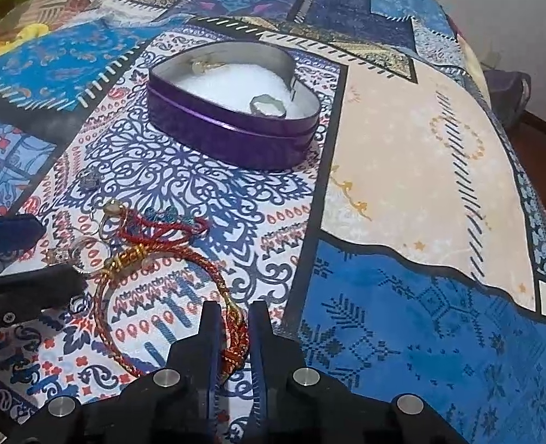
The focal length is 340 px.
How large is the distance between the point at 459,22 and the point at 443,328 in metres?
1.61

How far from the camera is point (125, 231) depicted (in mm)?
142

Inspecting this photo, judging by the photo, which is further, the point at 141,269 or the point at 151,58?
the point at 151,58

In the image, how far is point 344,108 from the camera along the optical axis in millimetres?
239

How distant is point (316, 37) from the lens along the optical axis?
30.1 cm

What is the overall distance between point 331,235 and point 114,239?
0.331ft

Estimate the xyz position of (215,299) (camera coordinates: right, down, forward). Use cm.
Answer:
(-2.2, 3.0, 12.6)

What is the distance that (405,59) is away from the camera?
325 mm

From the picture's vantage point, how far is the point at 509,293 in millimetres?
162

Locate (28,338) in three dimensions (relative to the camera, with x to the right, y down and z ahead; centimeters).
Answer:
(-9.6, 4.7, 10.2)

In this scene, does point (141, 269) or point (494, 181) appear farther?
point (494, 181)

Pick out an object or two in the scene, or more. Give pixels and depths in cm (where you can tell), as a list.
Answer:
- purple heart-shaped tin (234, 115): 15.9 cm
- red-and-gold braided bracelet (152, 300)
- patterned bedspread (413, 175): 20.7 cm

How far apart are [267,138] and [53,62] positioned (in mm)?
235

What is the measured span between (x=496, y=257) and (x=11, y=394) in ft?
0.84

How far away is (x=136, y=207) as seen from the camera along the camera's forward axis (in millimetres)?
152

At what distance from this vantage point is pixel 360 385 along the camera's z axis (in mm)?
101

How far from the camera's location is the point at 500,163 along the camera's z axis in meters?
0.24

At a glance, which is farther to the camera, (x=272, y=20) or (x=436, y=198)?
(x=272, y=20)
